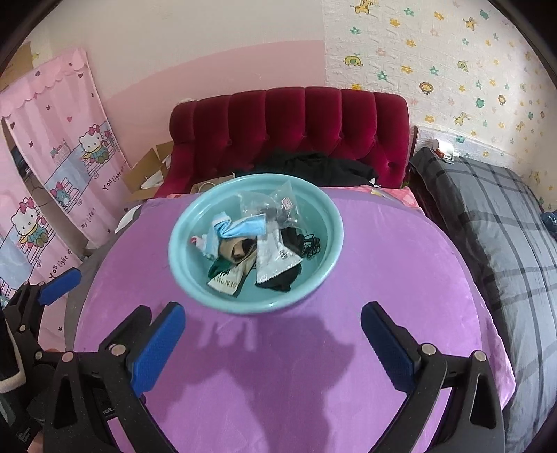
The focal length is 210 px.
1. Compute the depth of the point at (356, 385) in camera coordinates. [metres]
Its depth is about 0.233 m.
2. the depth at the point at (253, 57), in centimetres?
Somewhere near 76.1 cm.
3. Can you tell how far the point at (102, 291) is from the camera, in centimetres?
It's 36.1 cm away.
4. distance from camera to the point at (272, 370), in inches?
I'd estimate 10.5 in.
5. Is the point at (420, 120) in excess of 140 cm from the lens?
no
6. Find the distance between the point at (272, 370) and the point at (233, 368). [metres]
About 0.057 m, straight-line.
